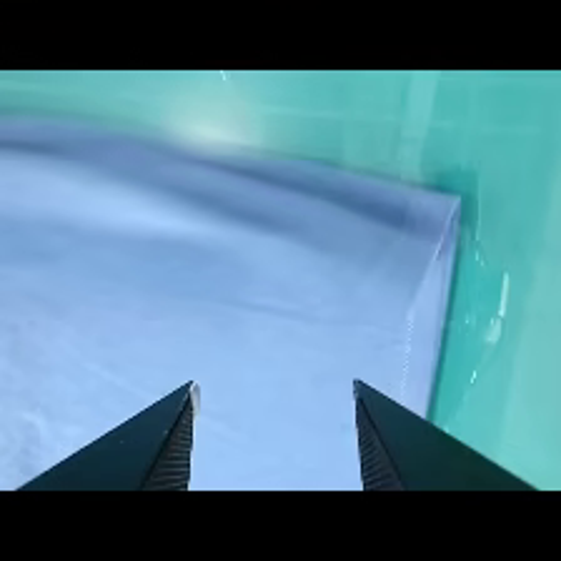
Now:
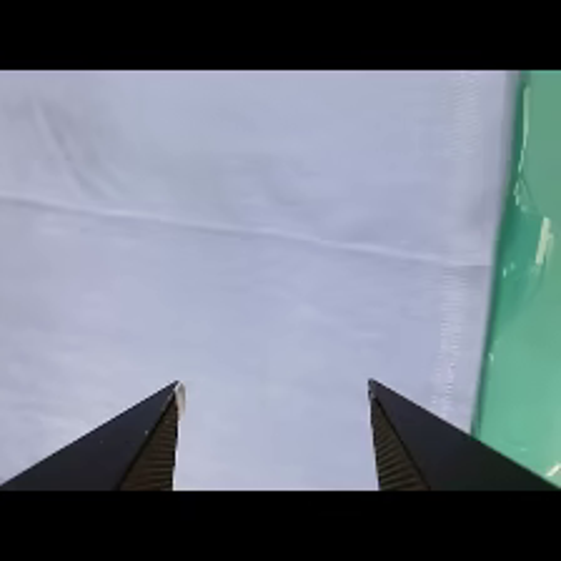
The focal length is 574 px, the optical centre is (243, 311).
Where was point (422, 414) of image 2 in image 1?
on the gripper
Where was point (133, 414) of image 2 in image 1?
on the gripper
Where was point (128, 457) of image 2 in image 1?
on the gripper
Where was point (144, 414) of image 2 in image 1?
on the gripper
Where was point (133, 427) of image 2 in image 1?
on the gripper
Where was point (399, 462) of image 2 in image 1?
on the gripper
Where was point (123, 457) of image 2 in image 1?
on the gripper
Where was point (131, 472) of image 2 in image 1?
on the gripper
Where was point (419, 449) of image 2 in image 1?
on the gripper
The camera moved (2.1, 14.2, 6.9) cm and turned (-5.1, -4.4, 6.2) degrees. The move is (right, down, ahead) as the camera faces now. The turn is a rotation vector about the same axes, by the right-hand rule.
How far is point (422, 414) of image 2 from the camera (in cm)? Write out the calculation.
Match in image 1: it moves with the camera, so can't triangulate
Depth by eye ≈ 13.8 cm
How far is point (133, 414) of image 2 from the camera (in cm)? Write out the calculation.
Match in image 1: it moves with the camera, so can't triangulate
Depth by eye ≈ 14.2 cm
